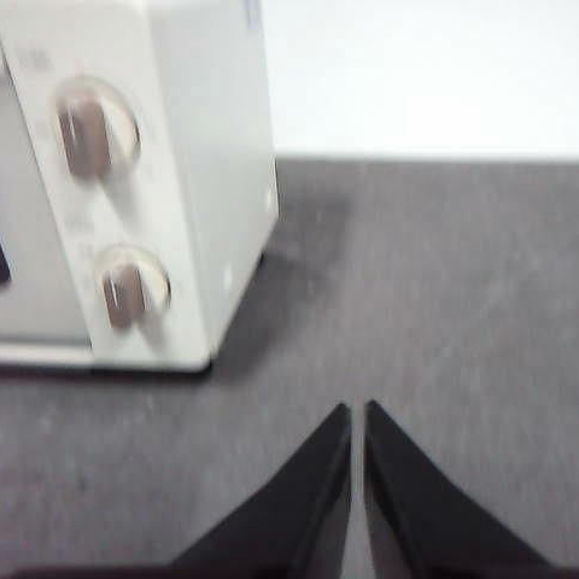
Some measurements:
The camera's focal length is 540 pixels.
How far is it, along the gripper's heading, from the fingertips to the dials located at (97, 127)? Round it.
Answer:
0.13 metres from the fingertips.
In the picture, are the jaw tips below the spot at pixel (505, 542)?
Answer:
No.
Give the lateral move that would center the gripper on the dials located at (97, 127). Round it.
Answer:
0.11 metres left.
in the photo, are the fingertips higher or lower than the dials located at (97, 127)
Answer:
The fingertips are lower in the photo.
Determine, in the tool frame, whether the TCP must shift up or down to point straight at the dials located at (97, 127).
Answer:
Move up.
